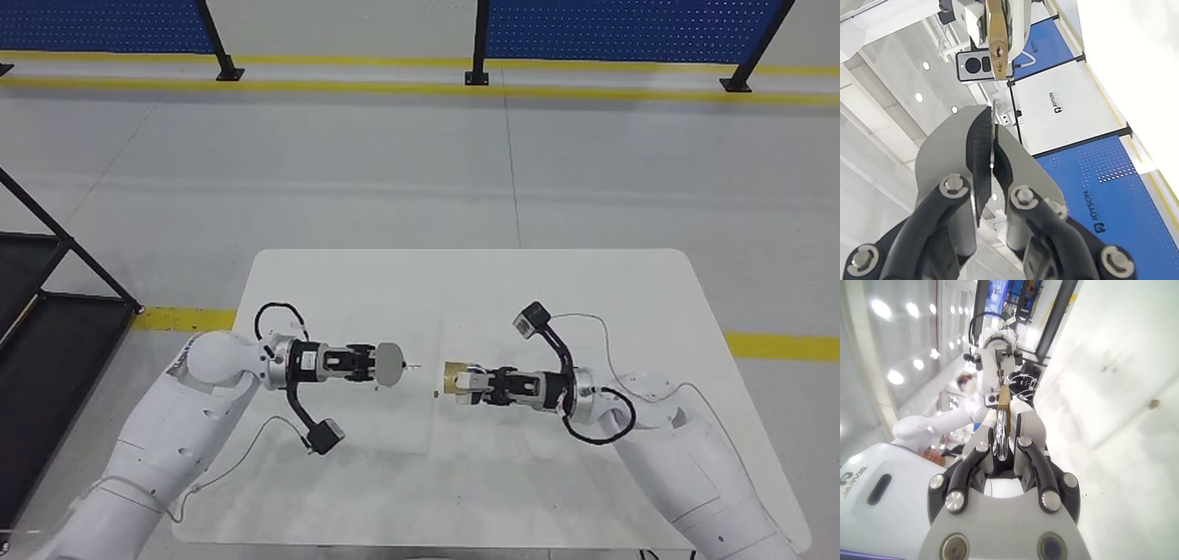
* **camera-to-blue fence panels at (1130, 187) distance:** 2.261 metres
* **camera-to-point at (1155, 56) distance:** 0.362 metres
* **camera-to-keyhole at (999, 49) distance:** 0.160 metres
* **camera-to-point at (1113, 251) distance:** 0.079 metres
